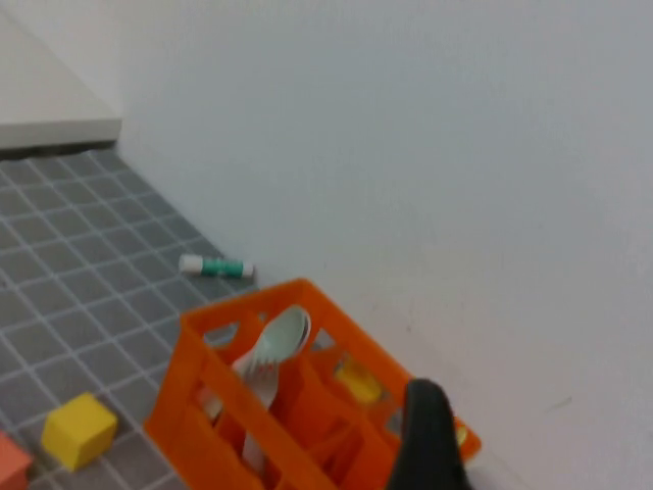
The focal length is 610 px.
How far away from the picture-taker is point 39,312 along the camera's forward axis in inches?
21.71

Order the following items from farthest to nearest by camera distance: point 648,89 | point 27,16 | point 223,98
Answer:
point 27,16, point 223,98, point 648,89

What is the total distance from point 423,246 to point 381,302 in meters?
0.079

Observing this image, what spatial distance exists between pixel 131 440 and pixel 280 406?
0.400ft

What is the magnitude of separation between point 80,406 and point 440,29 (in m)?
0.406

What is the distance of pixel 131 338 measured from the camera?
22.57 inches

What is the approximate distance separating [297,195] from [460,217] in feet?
0.586

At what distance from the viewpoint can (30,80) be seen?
74.1 centimetres

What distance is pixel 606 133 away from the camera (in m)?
0.448

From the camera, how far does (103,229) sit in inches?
26.18

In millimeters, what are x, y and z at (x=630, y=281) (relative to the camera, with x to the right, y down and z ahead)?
(232, 22, 461)

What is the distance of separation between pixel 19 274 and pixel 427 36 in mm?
421

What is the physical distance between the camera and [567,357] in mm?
511

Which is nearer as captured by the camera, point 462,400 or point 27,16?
point 462,400

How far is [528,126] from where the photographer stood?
480 mm

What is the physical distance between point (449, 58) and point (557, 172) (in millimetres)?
126

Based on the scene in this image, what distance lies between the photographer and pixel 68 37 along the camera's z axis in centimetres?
76.5

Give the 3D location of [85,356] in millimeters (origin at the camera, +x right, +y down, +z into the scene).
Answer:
(-203, 91, 539)

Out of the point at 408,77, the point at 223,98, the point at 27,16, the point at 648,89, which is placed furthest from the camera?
the point at 27,16

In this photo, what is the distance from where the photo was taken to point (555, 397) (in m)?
0.531

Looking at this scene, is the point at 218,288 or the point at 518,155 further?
the point at 218,288

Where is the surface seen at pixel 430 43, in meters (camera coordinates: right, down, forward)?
(0.092, -0.172, 0.508)
